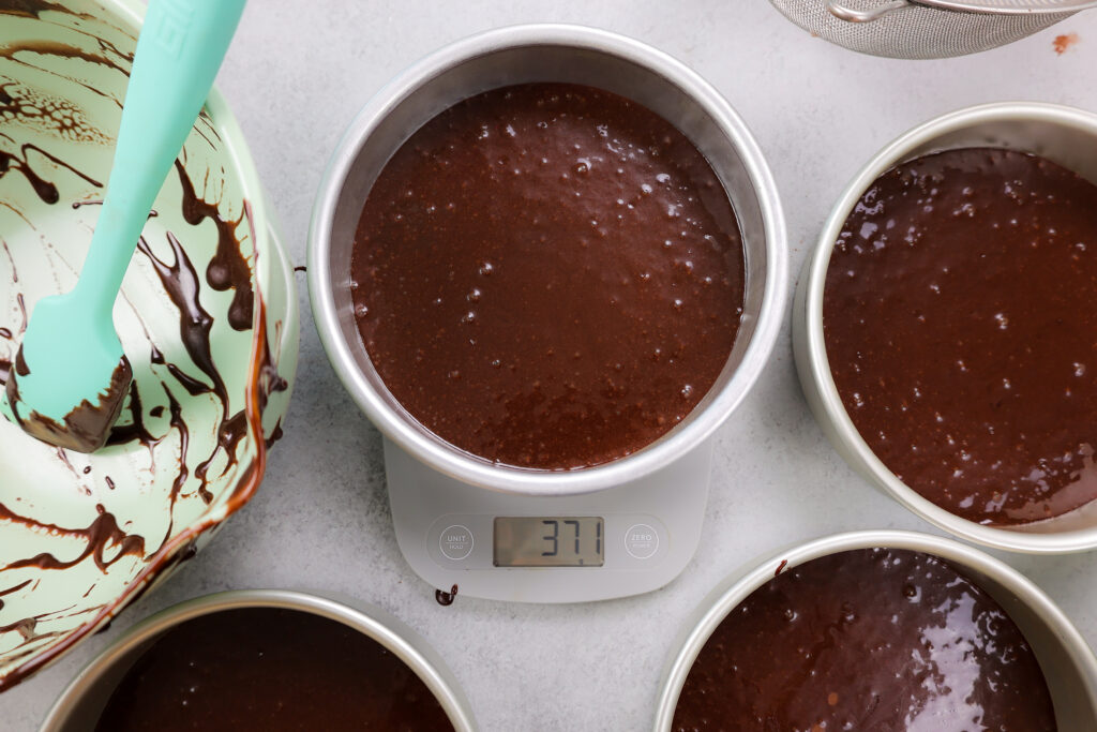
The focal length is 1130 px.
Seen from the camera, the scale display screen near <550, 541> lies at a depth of 56.8 centimetres.
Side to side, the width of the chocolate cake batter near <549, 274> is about 17.8 centimetres.
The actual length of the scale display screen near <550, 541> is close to 5.5 centimetres.
